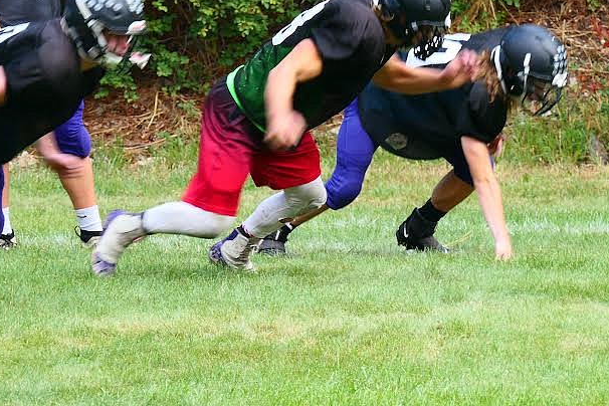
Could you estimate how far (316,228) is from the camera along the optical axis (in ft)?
59.5

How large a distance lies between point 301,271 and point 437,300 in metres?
1.80

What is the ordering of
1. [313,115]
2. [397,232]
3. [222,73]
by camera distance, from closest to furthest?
1. [313,115]
2. [397,232]
3. [222,73]

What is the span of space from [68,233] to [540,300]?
5.67 metres

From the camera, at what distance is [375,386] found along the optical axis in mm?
9814

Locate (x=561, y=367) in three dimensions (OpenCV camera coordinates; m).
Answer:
(0.89, 0.57, 10.22)

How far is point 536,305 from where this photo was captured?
1239cm

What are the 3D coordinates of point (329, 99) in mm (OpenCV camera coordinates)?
(112, -467, 13350)

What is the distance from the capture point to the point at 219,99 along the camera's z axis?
13.8 meters

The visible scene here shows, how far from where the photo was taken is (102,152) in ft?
88.5

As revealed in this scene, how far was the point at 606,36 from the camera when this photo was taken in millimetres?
28879

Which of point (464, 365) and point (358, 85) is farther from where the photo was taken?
point (358, 85)

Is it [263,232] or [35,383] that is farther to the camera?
[263,232]

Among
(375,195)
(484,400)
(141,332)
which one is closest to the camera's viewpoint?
(484,400)

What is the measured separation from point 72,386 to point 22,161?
16.6 m

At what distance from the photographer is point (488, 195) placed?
48.6ft

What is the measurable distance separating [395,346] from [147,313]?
158 centimetres

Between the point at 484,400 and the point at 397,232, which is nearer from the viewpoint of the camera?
the point at 484,400

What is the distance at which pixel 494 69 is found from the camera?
14252mm

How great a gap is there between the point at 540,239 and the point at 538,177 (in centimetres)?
683

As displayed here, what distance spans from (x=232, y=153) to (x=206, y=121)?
397 millimetres

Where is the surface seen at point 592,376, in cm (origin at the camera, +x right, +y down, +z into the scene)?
(97, 58, 997)

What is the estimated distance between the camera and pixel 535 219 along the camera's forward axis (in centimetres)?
1850
